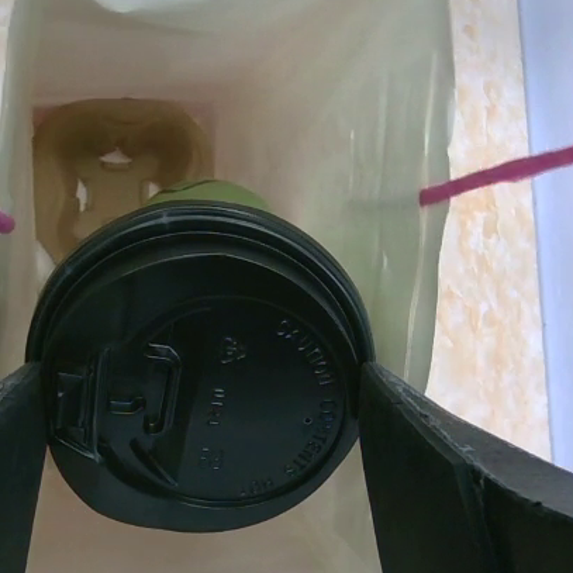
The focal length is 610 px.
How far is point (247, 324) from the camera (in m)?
0.14
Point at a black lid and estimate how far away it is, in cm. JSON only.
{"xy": [199, 338], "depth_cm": 13.9}
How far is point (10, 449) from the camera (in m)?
0.11
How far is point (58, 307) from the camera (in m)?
0.14
